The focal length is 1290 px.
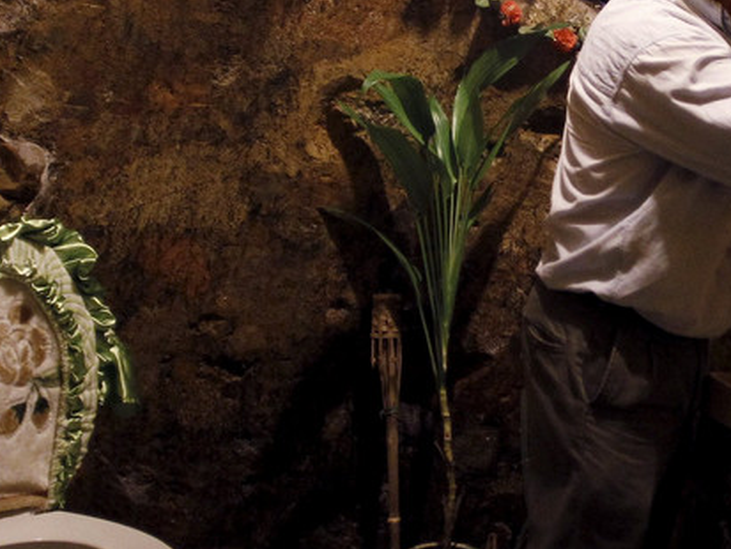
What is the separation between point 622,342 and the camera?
8.60 feet

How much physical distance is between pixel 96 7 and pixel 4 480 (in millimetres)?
1405

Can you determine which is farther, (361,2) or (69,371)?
(361,2)

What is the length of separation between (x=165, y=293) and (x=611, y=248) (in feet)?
5.55

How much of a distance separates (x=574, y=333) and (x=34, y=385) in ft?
4.13

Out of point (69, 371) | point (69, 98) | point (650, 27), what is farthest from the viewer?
point (69, 98)

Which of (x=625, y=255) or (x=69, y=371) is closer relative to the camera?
(x=625, y=255)

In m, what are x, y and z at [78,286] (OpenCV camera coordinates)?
(-0.67, 0.03, 3.14)

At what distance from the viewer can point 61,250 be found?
3107 mm

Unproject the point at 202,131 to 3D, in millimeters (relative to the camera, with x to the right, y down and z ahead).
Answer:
(-466, -416, 3840)

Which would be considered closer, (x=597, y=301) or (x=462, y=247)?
(x=597, y=301)

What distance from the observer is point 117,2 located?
3751 mm

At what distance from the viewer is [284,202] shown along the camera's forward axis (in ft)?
12.7

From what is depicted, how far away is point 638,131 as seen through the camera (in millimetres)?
2520

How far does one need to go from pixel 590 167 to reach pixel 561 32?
3.69ft

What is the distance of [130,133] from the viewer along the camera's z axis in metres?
3.80

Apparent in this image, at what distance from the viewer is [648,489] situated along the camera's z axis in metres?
2.63

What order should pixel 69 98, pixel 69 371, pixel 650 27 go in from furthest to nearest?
pixel 69 98 > pixel 69 371 > pixel 650 27

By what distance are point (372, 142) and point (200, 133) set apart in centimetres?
50

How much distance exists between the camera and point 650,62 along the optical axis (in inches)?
97.0

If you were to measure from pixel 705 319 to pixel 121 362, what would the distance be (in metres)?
1.42

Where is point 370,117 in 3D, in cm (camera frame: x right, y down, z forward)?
(2, -45, 376)

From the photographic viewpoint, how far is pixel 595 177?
265 centimetres
